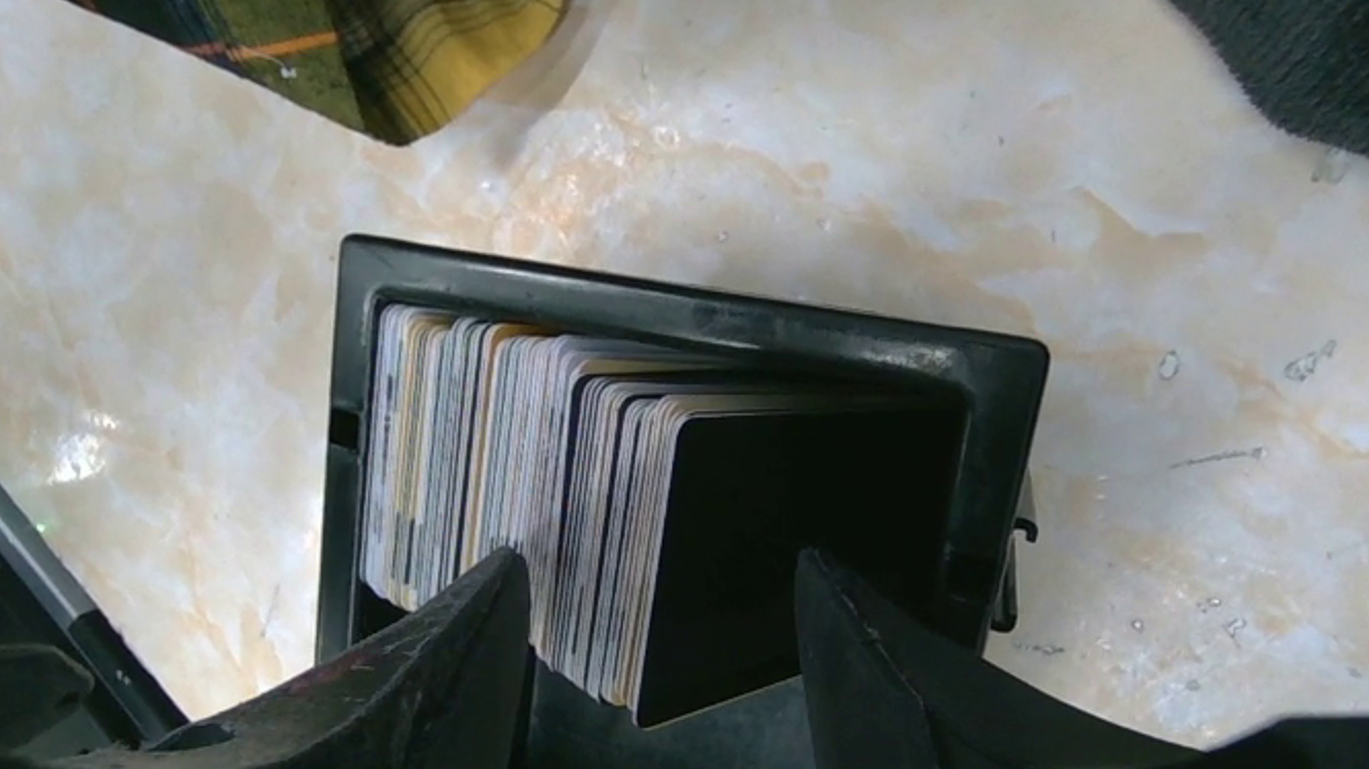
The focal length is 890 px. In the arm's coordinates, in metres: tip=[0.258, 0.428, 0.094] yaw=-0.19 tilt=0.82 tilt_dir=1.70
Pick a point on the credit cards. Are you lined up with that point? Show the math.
Credit cards: at (494, 457)
Spot straight below the gripper: (665, 564)
Offset right in the picture: about -0.030 m
Offset up in the picture: about 0.017 m
Picture right, in the arm's axes = (cos(yaw), sin(yaw)) = (cos(-0.19), sin(-0.19)) = (0.982, -0.189)
Picture up, in the arm's axes = (-sin(yaw), cos(yaw)) = (0.189, 0.982)
Move = offset right * picture right + offset up * picture up = -0.030 * (0.982, -0.189) + 0.017 * (0.189, 0.982) = (-0.026, 0.022) m
New position = tip + move = (0.258, 0.428) + (-0.026, 0.022) = (0.232, 0.450) m
Length of the move = sqrt((-0.026)^2 + 0.022^2) = 0.034 m
Lined up (within 0.02 m)? 0.034 >= 0.02, so no
